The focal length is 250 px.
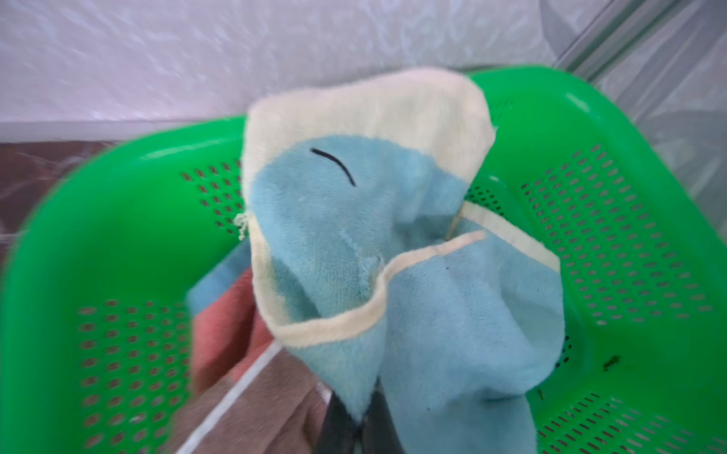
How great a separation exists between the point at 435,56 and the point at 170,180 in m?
0.251

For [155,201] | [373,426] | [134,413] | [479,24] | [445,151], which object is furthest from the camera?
[479,24]

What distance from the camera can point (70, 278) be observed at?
0.116 metres

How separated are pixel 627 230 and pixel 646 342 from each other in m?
0.083

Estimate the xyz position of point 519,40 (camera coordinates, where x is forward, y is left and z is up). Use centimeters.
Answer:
(24.9, -16.2, 17.2)

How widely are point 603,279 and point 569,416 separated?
0.106 meters

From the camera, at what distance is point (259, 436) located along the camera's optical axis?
11.3 cm

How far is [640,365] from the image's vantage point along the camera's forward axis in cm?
19.7

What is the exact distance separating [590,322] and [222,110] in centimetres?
40.1

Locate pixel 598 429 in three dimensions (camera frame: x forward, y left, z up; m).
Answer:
(0.176, -0.169, -0.129)

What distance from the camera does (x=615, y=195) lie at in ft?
0.645

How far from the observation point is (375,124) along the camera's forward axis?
14.9 cm

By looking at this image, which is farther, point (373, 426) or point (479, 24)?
point (479, 24)

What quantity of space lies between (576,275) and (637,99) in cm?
15.9

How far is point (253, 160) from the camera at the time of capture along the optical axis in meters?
0.116

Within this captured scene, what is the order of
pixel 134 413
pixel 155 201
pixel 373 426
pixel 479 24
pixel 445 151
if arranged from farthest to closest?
pixel 479 24 → pixel 445 151 → pixel 155 201 → pixel 134 413 → pixel 373 426

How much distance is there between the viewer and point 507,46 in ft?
0.831

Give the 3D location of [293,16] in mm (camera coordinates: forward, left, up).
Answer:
(202, 47, 158)

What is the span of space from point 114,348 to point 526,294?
9.21 inches

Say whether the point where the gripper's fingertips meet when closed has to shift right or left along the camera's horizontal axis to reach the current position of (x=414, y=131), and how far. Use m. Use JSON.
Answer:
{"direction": "right", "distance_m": 0.038}

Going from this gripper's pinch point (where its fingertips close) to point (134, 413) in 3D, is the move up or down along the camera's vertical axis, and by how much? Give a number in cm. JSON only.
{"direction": "down", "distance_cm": 3.3}

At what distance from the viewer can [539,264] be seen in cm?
17.5

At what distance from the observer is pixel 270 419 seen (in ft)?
0.382

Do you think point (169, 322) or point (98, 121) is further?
point (98, 121)

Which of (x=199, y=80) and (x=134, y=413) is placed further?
(x=199, y=80)

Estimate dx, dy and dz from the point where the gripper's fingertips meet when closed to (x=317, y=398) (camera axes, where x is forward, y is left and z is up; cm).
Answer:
(3.2, 1.7, -2.8)

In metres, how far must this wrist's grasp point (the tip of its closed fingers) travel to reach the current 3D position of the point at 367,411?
0.025
